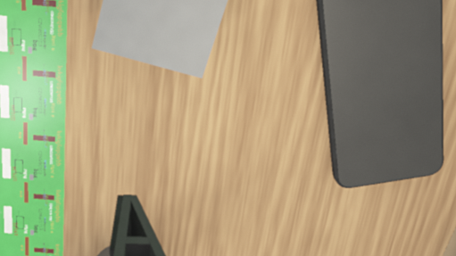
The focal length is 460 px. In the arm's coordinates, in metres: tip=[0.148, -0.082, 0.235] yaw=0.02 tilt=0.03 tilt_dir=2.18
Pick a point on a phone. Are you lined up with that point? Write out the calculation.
Phone: pixel (383, 69)
Going straight down, the gripper lands at: (118, 44)
Error right in the image ≈ 0.161 m
Error up in the image ≈ -0.009 m
Image right, in the arm's axes = (cos(yaw), sin(yaw)) = (cos(0.02), sin(0.02)) = (1.000, 0.020)
Image up, in the arm's axes = (-sin(yaw), cos(yaw)) = (-0.020, 1.000)
Move = error right · image right + error up · image up = 0.161 · (1.000, 0.020) + (-0.009) · (-0.020, 1.000) = (0.161, -0.006) m
Target = tip + move = (0.148, -0.082) + (0.161, -0.006) = (0.309, -0.088) m
Length of the move = √(0.161² + (-0.006)²) = 0.161 m
Lined up (within 0.02 m)? 0.161 ≥ 0.02, so no
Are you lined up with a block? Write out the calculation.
Block: pixel (163, 3)
Going straight down, the gripper lands at: (118, 44)
Error right in the image ≈ 0.028 m
Error up in the image ≈ 0.036 m
Image right, in the arm's axes = (cos(yaw), sin(yaw)) = (cos(0.02), sin(0.02)) = (1.000, 0.020)
Image up, in the arm's axes = (-sin(yaw), cos(yaw)) = (-0.020, 1.000)
Move = error right · image right + error up · image up = 0.028 · (1.000, 0.020) + 0.036 · (-0.020, 1.000) = (0.027, 0.037) m
Target = tip + move = (0.148, -0.082) + (0.027, 0.037) = (0.175, -0.045) m
Length of the move = √(0.027² + 0.037²) = 0.046 m
Lined up (within 0.02 m)? 0.046 ≥ 0.02, so no
